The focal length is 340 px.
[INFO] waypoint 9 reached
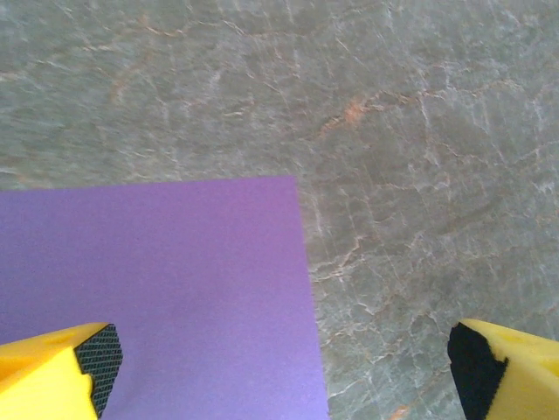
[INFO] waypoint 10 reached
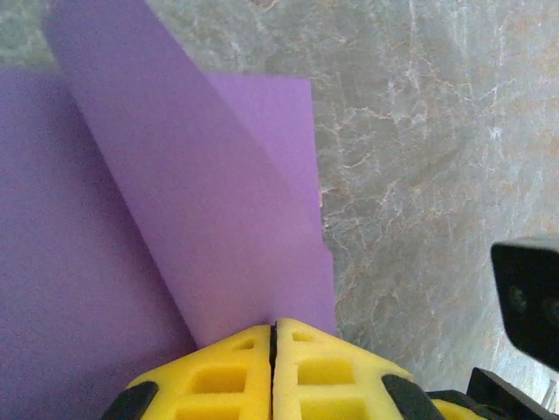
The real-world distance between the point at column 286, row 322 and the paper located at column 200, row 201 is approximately 3.7 centimetres.
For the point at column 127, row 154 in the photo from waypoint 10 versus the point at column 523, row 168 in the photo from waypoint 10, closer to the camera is the point at column 127, row 154 in the photo from waypoint 10.
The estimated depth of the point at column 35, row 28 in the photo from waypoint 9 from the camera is 13.0 centimetres.
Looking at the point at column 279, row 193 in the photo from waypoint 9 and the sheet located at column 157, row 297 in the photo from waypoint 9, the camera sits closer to the sheet located at column 157, row 297 in the photo from waypoint 9.
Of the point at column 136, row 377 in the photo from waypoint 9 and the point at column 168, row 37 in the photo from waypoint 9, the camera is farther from the point at column 168, row 37 in the photo from waypoint 9.
